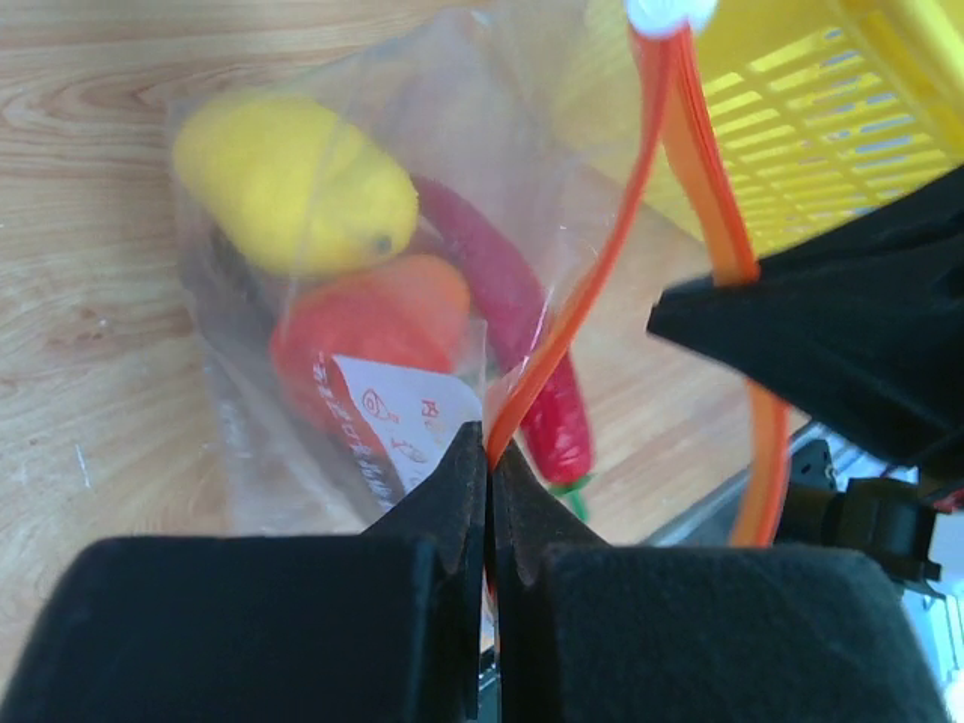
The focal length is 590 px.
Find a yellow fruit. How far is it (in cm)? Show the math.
Location: (309, 199)
Endpoints: (235, 244), (353, 125)
Size in the image = √((353 - 235)² + (244 - 125)²) = 168 px
Real size ≈ 6.9 cm
Depth = focal length × real size / size in the image = 590 × 6.9 / 168 = 24.2 cm
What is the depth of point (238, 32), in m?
0.31
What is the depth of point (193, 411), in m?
0.30
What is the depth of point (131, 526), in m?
0.29
